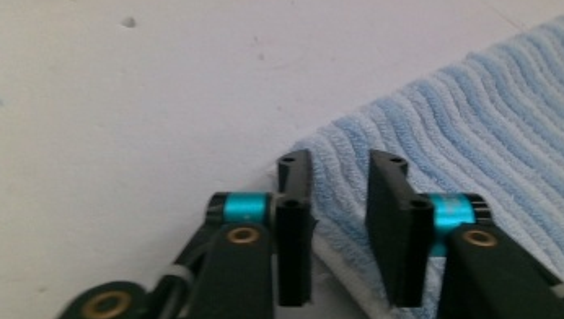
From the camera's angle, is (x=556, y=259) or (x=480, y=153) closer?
(x=556, y=259)

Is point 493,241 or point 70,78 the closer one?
point 493,241

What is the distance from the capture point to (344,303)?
0.307ft

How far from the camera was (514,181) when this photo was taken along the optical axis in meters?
0.111

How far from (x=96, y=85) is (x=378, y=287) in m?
0.123

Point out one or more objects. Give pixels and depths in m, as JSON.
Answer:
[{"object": "towel", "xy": [480, 157], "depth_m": 0.118}]

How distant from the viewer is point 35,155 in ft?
0.391

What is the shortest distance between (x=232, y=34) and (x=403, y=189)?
117mm

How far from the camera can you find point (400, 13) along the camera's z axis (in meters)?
0.189

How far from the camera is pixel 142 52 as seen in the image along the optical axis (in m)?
0.150

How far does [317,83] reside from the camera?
152 millimetres

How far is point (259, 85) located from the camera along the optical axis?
0.483 ft

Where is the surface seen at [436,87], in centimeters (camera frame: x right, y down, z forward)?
(5.7, -2.7, 12.8)

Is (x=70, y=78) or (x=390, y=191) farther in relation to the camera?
(x=70, y=78)

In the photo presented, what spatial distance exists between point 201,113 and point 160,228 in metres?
0.047

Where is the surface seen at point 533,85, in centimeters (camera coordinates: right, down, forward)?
(11.3, -3.3, 15.1)

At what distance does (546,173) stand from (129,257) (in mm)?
138

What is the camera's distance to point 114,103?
0.134m
